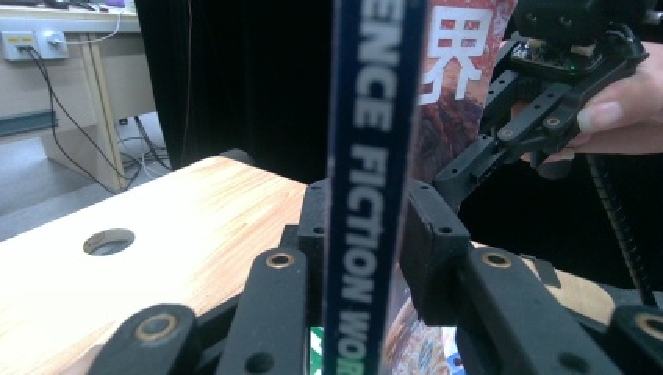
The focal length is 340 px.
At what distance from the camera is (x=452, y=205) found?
184mm

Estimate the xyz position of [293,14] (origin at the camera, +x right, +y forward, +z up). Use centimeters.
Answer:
(-14.7, 130.0, 66.4)

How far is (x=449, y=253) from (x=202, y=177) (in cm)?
50.0

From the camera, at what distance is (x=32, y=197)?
4.602 feet

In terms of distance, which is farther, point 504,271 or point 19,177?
point 19,177

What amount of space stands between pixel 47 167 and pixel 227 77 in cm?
101.3

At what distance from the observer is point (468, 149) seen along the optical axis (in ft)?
0.60

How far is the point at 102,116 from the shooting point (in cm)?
136.4

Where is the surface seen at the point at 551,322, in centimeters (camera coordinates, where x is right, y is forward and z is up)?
(3.3, 5.1, -2.1)

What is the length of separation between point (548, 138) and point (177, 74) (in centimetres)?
140.1

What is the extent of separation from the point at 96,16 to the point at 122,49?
14.1cm

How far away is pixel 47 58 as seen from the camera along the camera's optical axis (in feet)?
3.70

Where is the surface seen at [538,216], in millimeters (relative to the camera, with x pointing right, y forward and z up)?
(633, 1027, -91)

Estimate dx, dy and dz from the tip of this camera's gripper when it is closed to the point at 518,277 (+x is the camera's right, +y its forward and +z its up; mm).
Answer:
(24, -50, -10)

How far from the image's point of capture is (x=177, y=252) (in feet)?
1.21

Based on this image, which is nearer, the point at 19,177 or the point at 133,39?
the point at 133,39

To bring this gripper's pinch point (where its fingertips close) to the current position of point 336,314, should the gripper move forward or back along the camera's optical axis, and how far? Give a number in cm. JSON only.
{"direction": "back", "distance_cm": 5.4}

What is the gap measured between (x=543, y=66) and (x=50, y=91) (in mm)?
1489

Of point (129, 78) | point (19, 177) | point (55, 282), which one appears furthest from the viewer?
point (19, 177)

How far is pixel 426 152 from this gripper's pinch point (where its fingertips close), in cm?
7.9

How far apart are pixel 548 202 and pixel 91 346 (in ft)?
3.65

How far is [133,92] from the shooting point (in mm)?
1446

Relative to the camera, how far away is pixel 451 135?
178mm

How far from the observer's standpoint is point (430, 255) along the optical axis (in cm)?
7.4

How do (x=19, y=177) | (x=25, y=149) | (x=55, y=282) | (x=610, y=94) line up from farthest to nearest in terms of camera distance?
(x=25, y=149)
(x=19, y=177)
(x=55, y=282)
(x=610, y=94)

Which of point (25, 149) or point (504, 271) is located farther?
point (25, 149)

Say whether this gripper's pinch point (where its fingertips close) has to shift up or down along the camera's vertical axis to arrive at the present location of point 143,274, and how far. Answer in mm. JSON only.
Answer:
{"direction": "down", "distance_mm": 81}
